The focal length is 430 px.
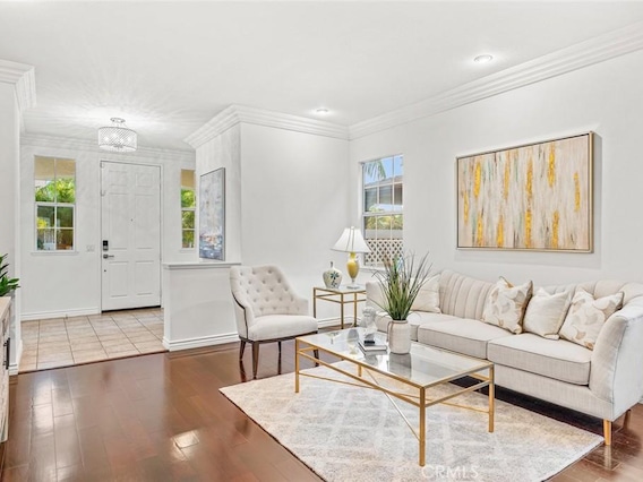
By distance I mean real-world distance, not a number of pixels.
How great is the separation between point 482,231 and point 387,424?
217 cm

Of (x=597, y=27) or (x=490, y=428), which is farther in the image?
(x=597, y=27)

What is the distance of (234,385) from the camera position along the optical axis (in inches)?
134

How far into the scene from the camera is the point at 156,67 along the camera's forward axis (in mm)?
3639

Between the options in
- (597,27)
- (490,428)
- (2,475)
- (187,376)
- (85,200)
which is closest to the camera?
(2,475)

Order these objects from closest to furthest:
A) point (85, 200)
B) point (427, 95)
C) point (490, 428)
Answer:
1. point (490, 428)
2. point (427, 95)
3. point (85, 200)

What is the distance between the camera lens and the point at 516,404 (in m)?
3.00

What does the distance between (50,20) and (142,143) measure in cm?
378

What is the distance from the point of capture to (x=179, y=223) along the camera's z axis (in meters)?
7.17

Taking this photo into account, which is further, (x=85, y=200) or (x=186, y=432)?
(x=85, y=200)

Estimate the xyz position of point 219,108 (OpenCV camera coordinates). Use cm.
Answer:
(-115, -149, 482)

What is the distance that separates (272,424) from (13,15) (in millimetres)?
3115

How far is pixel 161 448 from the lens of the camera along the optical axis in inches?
94.8

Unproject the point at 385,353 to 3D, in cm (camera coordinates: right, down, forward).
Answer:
(42, 74, 284)

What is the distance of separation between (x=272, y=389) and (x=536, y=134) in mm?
3008

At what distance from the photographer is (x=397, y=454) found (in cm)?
231

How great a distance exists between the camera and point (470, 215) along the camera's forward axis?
418cm

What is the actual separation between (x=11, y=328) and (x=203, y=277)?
1.73 meters

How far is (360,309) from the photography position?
5.45 m

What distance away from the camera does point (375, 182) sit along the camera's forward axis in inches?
215

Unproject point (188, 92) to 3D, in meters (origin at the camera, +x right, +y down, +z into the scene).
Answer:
(-1.32, -1.47, 4.27)

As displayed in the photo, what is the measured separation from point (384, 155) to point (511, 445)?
11.7ft

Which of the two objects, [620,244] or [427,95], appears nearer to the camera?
[620,244]
